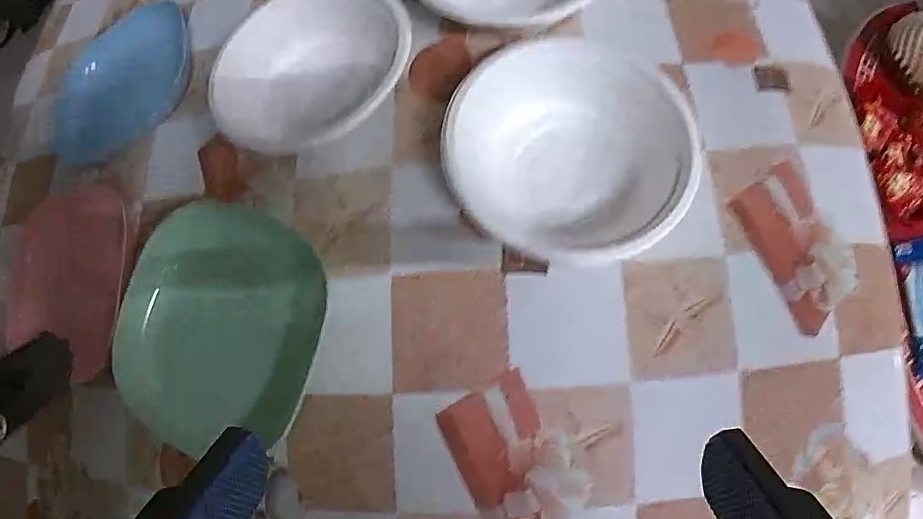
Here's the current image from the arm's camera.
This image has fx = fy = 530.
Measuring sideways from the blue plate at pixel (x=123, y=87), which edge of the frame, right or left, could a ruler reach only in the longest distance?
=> Right.
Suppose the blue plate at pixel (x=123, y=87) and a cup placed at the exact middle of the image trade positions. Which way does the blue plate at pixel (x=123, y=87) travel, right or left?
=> Right.
